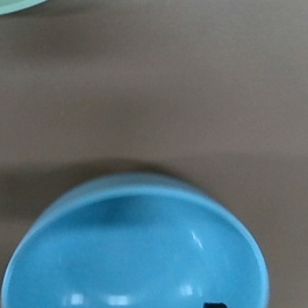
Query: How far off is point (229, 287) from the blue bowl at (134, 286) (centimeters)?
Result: About 5.7 cm.
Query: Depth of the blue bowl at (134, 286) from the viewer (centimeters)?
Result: I'd say 27.7 cm.
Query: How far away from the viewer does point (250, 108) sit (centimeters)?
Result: Estimated at 25.5 cm.
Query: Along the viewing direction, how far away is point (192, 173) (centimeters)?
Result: About 26.5 cm.
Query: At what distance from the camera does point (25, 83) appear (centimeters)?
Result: I'd estimate 23.0 cm.
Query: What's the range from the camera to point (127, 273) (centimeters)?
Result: 27.2 cm from the camera.
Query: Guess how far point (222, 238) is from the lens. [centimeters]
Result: Estimated at 25.3 cm.
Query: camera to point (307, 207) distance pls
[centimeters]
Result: 28.6 cm or so.
